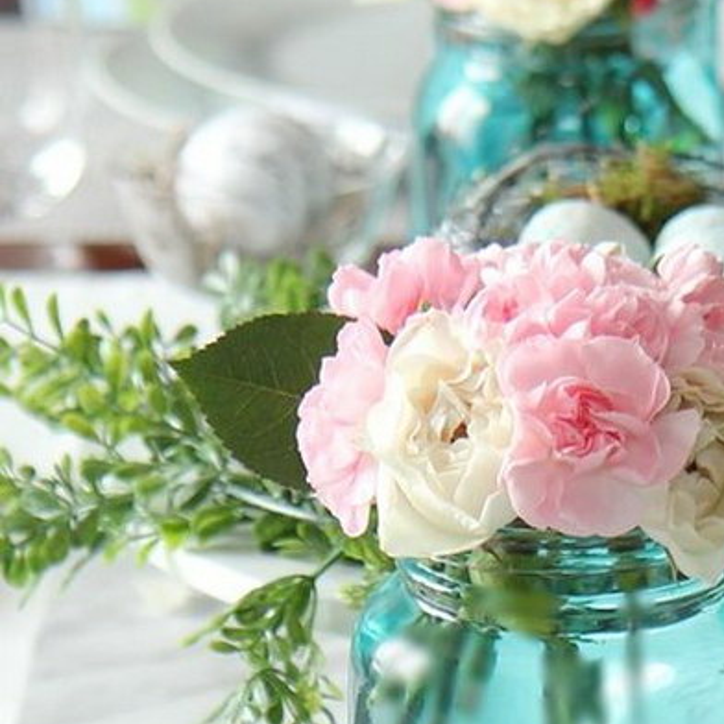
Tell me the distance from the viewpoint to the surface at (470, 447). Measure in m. Looks like 0.98 metres.
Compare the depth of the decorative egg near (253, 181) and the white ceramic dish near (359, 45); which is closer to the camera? It looks like the decorative egg is nearer.
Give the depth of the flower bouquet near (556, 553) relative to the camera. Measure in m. It's about 1.02 metres away.
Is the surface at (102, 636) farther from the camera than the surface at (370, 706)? yep
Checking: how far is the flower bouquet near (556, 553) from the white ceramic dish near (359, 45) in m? It comes to 0.93 metres.
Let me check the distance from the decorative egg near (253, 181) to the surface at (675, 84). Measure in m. About 0.15 metres apart.
